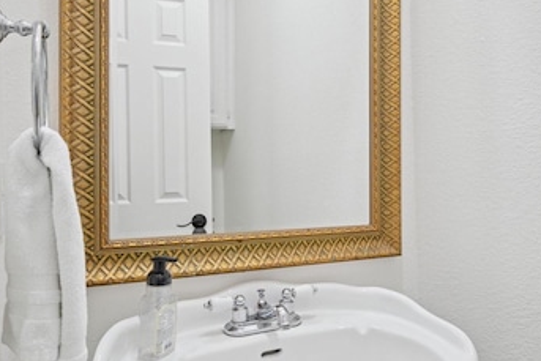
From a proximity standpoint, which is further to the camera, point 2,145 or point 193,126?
point 193,126

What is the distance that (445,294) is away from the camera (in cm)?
104

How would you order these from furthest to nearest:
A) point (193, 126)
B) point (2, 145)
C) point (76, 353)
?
point (193, 126), point (2, 145), point (76, 353)

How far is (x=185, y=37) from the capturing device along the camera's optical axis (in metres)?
1.02

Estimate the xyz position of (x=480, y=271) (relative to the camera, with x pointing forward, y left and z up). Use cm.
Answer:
(94, -45, -20)

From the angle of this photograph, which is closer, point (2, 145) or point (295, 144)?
point (2, 145)

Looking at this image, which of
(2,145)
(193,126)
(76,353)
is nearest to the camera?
(76,353)

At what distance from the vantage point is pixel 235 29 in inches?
41.9

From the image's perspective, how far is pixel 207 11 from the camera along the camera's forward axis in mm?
1045

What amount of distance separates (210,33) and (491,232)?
732 millimetres

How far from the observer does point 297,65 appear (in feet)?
3.71

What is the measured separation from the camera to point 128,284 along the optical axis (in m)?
0.92

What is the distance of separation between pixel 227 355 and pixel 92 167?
0.43 metres

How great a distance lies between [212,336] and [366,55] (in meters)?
0.75

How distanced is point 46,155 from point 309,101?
691 millimetres

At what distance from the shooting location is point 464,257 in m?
0.99

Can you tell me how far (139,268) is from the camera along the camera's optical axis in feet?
3.01

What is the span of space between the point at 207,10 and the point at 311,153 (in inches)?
15.2

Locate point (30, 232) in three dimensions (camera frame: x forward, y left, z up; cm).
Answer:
(57, 28, -6)

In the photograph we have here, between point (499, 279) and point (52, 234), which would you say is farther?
point (499, 279)

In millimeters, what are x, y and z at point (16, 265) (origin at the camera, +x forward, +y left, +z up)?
(566, 297, -103)

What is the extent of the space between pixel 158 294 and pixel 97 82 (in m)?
0.41

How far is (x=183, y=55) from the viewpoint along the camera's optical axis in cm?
102
